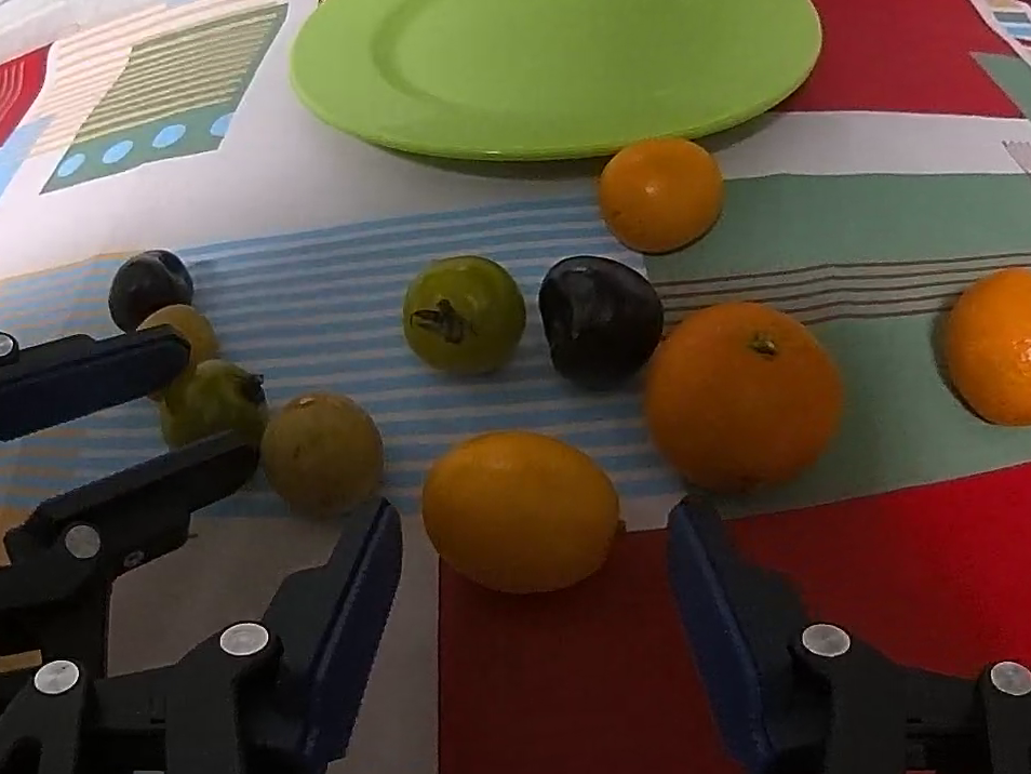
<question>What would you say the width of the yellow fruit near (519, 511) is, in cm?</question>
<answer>About 3.8 cm</answer>
